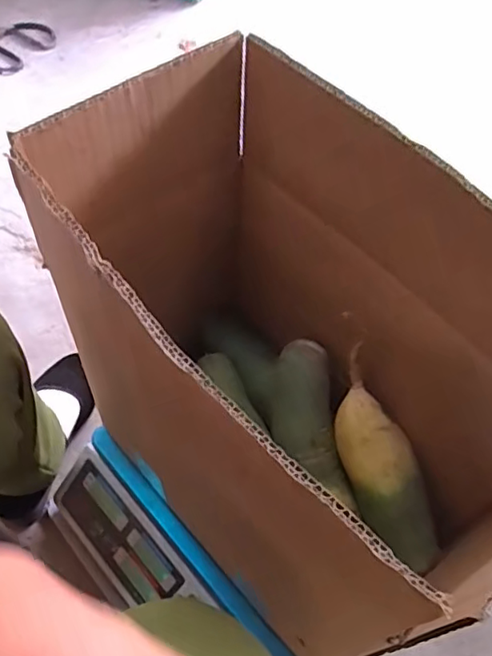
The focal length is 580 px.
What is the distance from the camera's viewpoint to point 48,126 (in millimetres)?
369

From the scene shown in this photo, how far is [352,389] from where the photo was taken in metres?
0.501

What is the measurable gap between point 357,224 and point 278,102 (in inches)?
3.97

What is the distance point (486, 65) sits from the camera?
168.3cm

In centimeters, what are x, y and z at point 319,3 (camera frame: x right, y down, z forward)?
(17.5, -77.6, 170.3)

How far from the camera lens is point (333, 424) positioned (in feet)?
1.651

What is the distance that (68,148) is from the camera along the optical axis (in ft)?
1.260

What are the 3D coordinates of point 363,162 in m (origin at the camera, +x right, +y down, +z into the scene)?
(0.075, -0.098, 0.417)

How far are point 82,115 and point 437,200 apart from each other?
0.721 feet

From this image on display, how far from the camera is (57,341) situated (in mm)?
873

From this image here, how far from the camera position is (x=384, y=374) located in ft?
1.575

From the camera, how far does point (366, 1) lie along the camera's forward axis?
1679 mm

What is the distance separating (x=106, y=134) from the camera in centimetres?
39.7

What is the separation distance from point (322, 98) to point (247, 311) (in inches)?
8.36

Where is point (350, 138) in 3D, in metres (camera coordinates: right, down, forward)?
(0.065, -0.113, 0.416)
